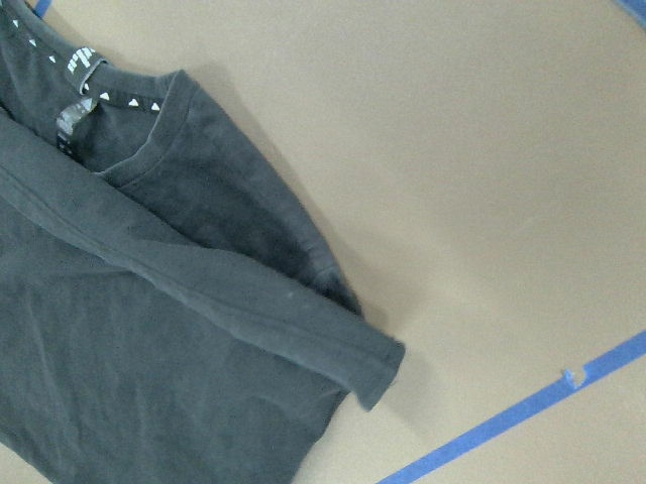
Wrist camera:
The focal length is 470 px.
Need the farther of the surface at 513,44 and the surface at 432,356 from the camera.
surface at 432,356
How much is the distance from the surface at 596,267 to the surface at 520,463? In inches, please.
4.5
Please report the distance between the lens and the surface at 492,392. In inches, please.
10.1
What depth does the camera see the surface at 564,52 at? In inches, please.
8.6
